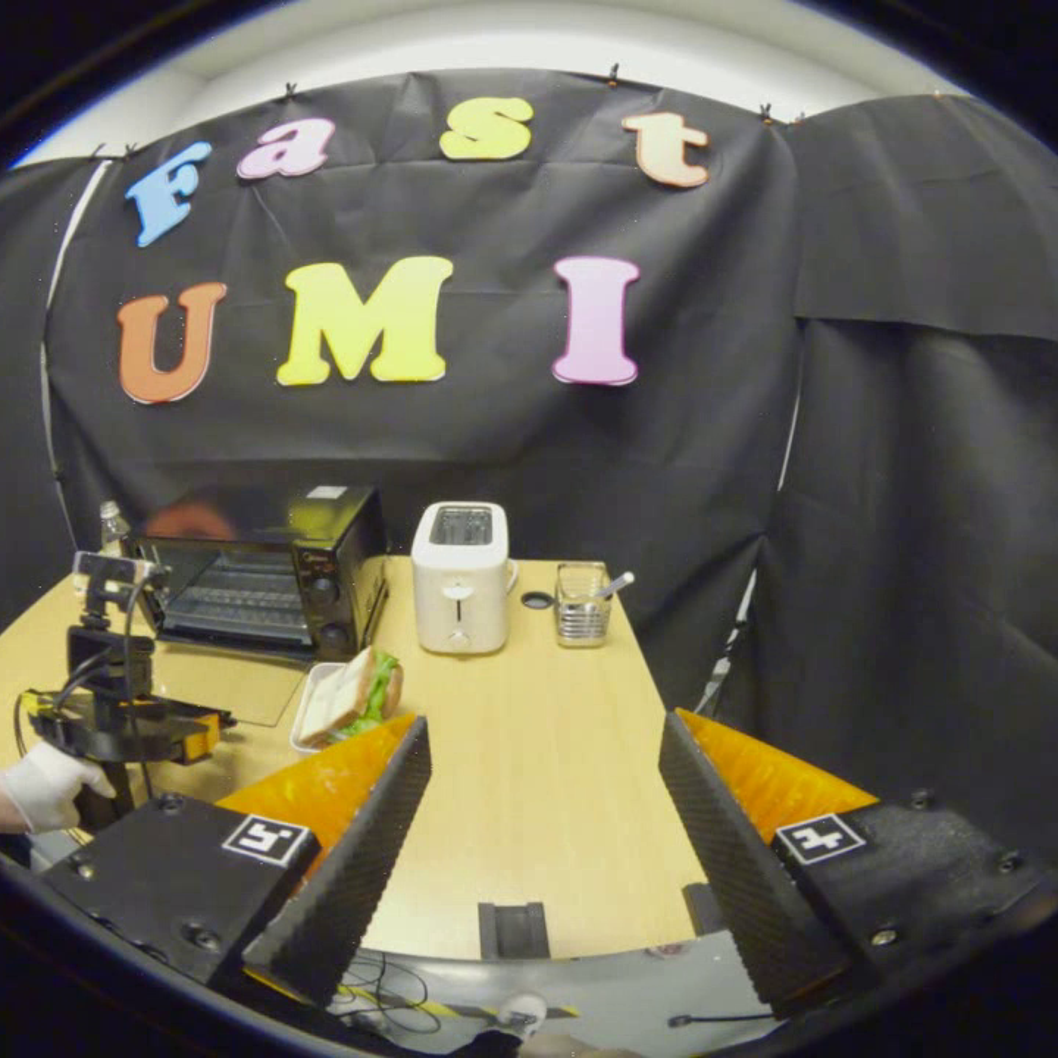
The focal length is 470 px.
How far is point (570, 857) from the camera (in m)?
0.348
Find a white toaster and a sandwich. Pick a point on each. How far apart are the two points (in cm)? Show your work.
White toaster: at (460, 545), depth ≈ 62.0 cm
Sandwich: at (369, 692), depth ≈ 42.9 cm
Gap in the image plane ≈ 17.9 cm
Depth gap = 62.0 - 42.9 = 19.1 cm
Distance = sqrt(gap in the image plane^2 + depth gap^2) = sqrt(17.9^2 + 19.1^2) = 26.2 cm
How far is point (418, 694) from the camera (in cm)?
57.4
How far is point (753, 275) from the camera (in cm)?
79.5
